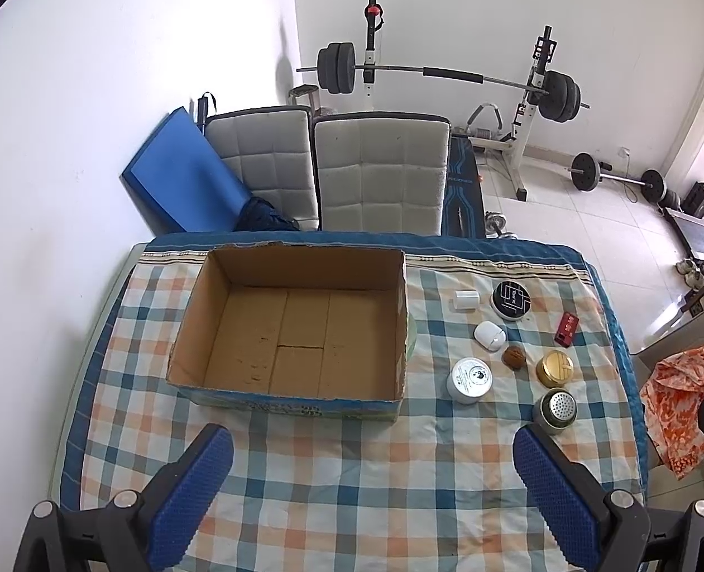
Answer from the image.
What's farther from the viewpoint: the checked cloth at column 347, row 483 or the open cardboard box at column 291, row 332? That would be the open cardboard box.
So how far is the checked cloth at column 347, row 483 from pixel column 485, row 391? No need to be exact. They're about 25 centimeters apart.
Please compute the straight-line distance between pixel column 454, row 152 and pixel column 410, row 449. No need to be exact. 184 centimeters or so.
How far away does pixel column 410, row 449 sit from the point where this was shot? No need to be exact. I'd say 47 centimeters.
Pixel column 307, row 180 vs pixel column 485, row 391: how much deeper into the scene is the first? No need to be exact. 63 centimeters more distance.
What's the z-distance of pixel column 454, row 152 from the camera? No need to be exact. It's roughly 189 centimeters from the lens.
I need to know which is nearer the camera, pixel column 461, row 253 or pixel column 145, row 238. That would be pixel column 461, row 253.
